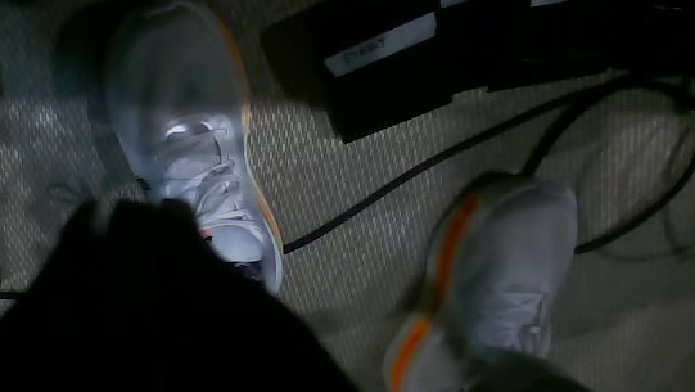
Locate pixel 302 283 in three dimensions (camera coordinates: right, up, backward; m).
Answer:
(-0.044, -0.083, -0.679)

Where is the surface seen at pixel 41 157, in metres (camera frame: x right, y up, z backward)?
(-0.246, 0.034, -0.541)

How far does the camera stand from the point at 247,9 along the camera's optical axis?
0.550m

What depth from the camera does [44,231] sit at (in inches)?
22.22

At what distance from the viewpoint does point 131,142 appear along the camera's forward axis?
0.516 m

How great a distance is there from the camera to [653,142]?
2.308ft

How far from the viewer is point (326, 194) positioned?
0.640 m

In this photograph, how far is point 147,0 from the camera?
52.6 cm

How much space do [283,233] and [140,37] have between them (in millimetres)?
222

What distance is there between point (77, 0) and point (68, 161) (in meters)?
0.124

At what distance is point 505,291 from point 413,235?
95 mm

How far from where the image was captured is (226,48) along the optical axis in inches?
21.15

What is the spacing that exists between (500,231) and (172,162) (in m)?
0.294

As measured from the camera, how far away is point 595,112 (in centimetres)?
67.7

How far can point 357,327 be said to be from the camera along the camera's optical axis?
28.30 inches

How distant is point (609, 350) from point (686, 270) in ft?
0.345

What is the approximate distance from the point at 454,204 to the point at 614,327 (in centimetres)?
23.5

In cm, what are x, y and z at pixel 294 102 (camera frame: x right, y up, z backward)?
(-4.6, 7.5, -59.4)

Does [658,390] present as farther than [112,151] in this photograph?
Yes

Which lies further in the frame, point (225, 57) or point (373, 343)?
point (373, 343)
